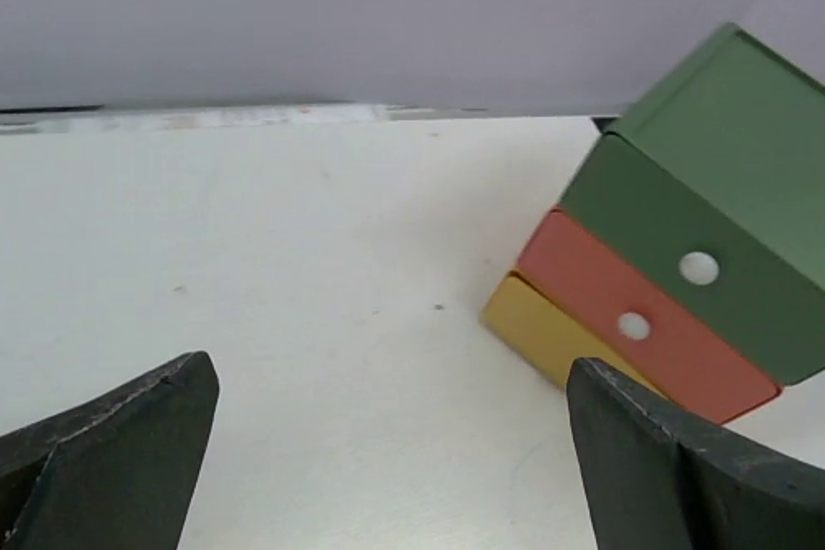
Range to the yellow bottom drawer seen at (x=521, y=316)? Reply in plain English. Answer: 51.8cm.
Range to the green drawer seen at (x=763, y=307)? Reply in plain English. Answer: 37.6cm.
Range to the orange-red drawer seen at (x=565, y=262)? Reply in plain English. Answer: 45.5cm.
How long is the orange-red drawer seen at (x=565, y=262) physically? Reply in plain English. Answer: Maybe 18.6cm.
